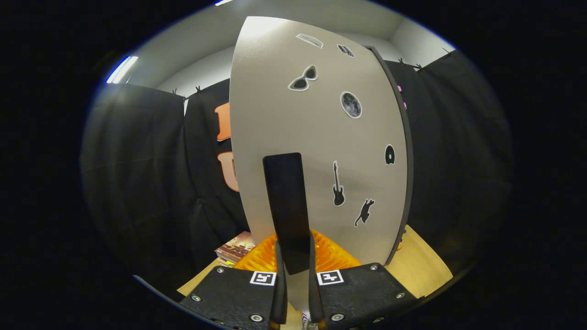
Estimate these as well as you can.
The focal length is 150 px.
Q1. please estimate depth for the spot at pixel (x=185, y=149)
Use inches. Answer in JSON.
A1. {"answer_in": 31.5}

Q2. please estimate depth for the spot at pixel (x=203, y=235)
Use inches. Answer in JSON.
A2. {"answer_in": 30.2}

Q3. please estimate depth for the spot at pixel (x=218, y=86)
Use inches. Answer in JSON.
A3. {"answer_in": 30.4}

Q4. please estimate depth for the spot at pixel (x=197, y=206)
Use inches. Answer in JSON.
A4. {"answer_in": 31.5}

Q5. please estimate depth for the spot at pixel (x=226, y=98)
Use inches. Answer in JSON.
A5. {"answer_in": 29.9}

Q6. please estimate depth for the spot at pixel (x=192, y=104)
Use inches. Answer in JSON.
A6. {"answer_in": 31.2}

